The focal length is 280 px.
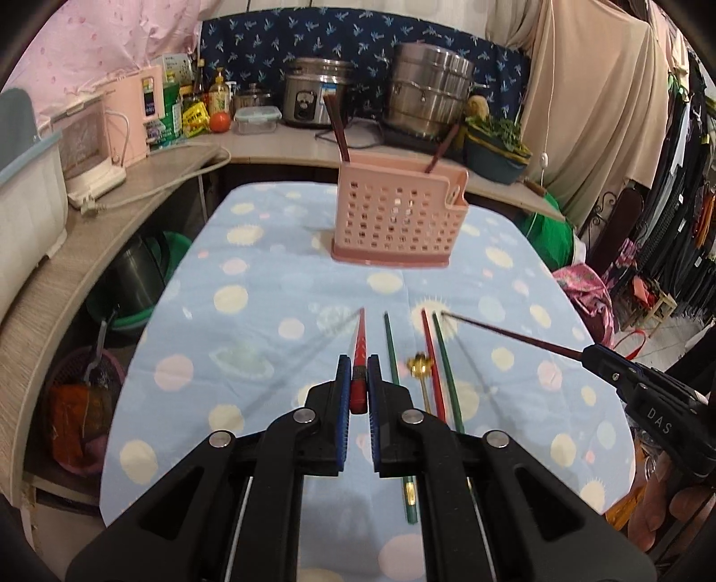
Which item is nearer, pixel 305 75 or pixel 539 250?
pixel 305 75

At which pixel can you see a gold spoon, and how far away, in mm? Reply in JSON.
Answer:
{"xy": [421, 365], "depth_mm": 286}

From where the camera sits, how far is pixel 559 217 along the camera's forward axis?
711 mm

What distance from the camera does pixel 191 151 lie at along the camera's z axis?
20.21 inches

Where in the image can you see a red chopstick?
[360,336]

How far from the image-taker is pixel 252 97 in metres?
0.807

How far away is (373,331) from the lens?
0.318m

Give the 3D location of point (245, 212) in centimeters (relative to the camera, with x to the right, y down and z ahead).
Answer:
(-21.0, -14.5, 46.6)

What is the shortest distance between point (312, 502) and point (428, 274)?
1.095 feet

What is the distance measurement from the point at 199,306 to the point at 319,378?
17.7cm

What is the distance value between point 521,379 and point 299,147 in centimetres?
71.7

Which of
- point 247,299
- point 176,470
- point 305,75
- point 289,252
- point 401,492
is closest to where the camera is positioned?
point 176,470

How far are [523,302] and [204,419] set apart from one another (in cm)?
46.5

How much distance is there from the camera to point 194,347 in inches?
10.29

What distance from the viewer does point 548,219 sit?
2.775 feet

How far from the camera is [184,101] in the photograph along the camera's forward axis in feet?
2.163

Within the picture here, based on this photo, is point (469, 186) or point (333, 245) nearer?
point (333, 245)

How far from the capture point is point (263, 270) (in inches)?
14.27

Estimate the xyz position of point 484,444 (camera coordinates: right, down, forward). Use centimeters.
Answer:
(3.2, 3.9, 5.7)

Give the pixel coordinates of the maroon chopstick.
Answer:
[515, 334]

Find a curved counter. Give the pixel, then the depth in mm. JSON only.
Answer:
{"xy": [134, 202], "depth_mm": 334}

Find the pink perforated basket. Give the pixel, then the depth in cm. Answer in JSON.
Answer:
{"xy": [398, 220], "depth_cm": 35.5}

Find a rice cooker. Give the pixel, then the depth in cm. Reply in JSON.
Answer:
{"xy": [313, 96], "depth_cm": 71.5}
